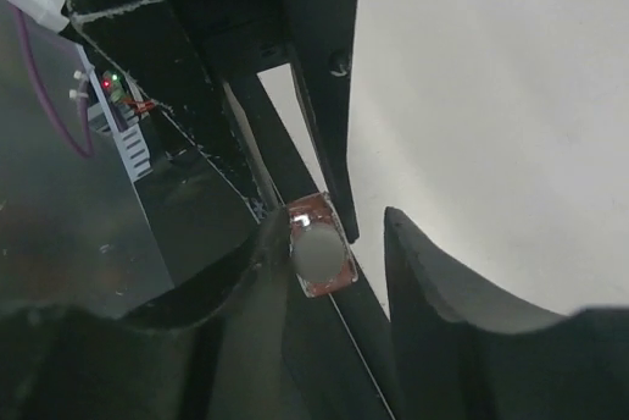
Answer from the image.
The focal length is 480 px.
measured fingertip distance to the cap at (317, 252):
0.8 inches
